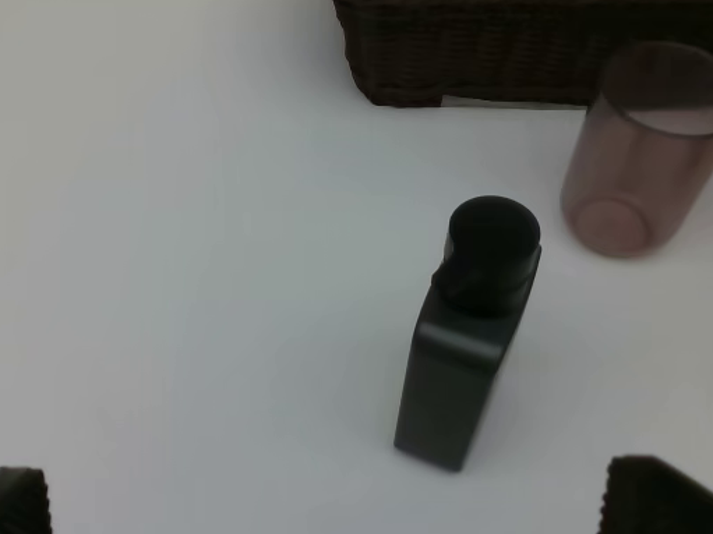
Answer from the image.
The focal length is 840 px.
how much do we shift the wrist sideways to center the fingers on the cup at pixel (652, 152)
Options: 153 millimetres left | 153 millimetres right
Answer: 153 millimetres right
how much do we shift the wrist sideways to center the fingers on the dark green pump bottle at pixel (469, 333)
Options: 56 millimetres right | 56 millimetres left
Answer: 56 millimetres right
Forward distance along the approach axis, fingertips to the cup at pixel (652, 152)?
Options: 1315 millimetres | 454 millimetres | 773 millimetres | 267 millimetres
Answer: 267 millimetres
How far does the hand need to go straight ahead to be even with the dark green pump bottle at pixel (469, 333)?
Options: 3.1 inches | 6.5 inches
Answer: 6.5 inches
